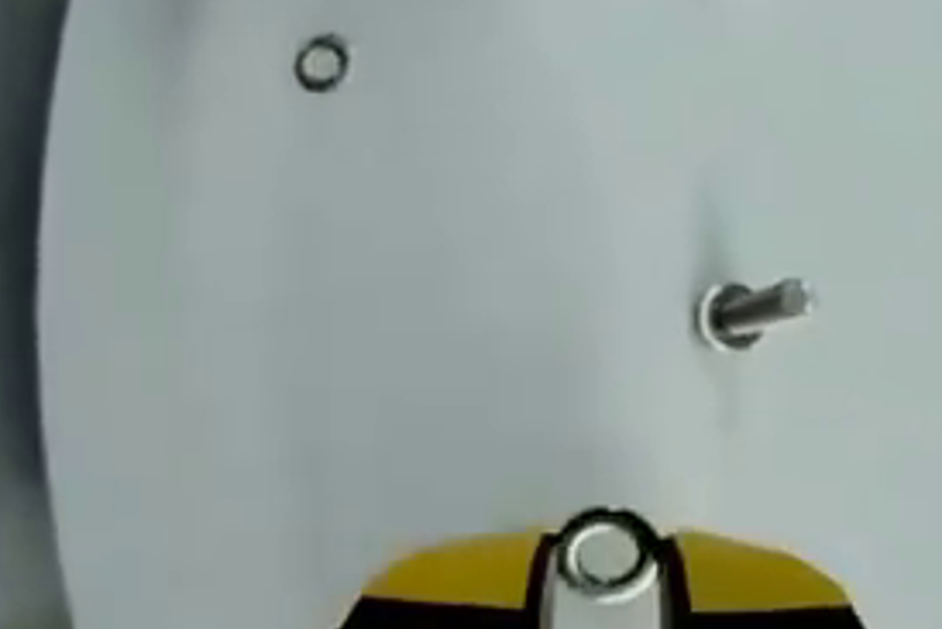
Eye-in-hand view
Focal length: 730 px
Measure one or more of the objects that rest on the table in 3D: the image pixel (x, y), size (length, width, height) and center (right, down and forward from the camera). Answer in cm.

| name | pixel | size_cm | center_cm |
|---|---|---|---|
| metal bolt | [730, 317] | [1.5, 1.1, 6.0] | [7.0, 0.0, 17.6] |

